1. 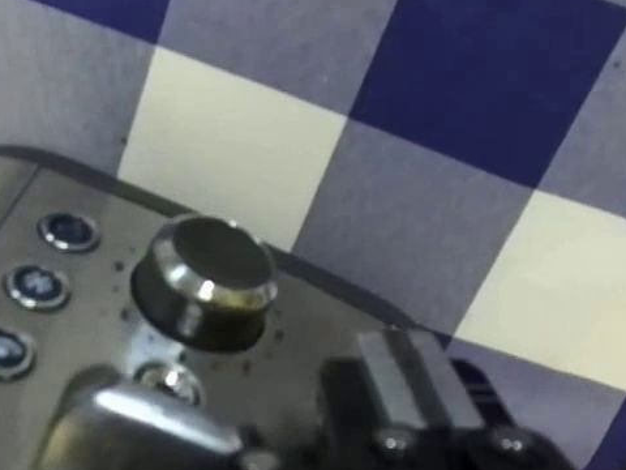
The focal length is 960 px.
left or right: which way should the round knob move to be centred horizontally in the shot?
right
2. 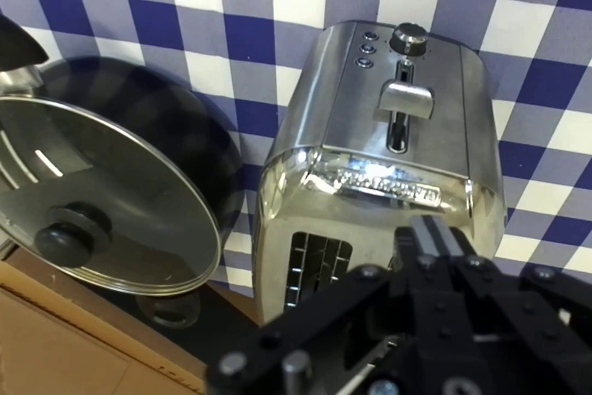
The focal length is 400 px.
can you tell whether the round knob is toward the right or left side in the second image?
right
